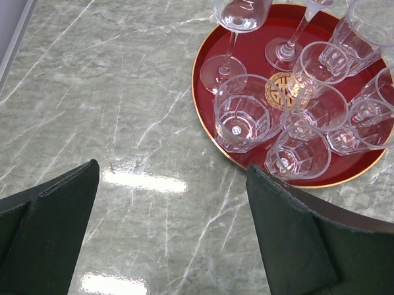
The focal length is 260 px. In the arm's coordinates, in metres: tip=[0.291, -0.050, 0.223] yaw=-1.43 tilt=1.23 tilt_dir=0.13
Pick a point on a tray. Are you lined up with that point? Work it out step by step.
Tray: pixel (255, 61)
Spot straight below the gripper: (172, 204)
Offset right in the picture ≈ 0.128 m
Offset up in the picture ≈ 0.226 m
Picture right, in the arm's axes = (cos(yaw), sin(yaw)) = (cos(-1.43), sin(-1.43)) = (0.140, -0.990)
Picture up, in the arm's axes = (-sin(yaw), cos(yaw)) = (0.990, 0.140)
Move = offset right × picture right + offset up × picture up = 0.128 × (0.140, -0.990) + 0.226 × (0.990, 0.140) = (0.242, -0.095) m
Goal = tip + move = (0.291, -0.050) + (0.242, -0.095) = (0.533, -0.145) m
Length of the move = √(0.242² + (-0.095)²) = 0.260 m
Lined up (within 0.02 m)? 0.260 ≥ 0.02, so no
